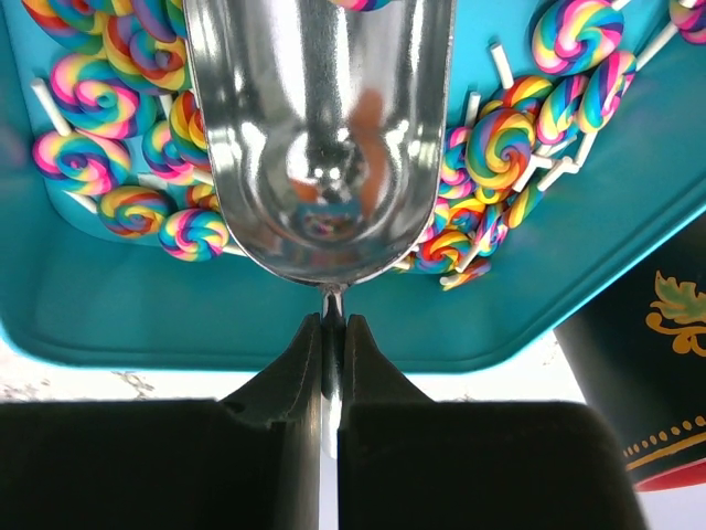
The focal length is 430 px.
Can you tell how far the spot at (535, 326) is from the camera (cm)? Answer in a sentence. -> The spot at (535, 326) is at a depth of 16.1 centimetres.
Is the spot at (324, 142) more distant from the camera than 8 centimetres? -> Yes
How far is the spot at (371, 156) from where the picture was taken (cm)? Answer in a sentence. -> Along the camera's viewing axis, the spot at (371, 156) is 12.7 centimetres out.
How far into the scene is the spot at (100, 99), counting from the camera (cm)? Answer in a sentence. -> The photo places the spot at (100, 99) at a depth of 12.5 centimetres.
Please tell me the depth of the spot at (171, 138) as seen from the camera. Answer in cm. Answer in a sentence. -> The spot at (171, 138) sits 13.7 centimetres from the camera.
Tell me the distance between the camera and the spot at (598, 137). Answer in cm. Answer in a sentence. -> The spot at (598, 137) is at a depth of 15.1 centimetres.
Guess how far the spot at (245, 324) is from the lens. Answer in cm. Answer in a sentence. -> The range from the camera to the spot at (245, 324) is 17.5 centimetres.
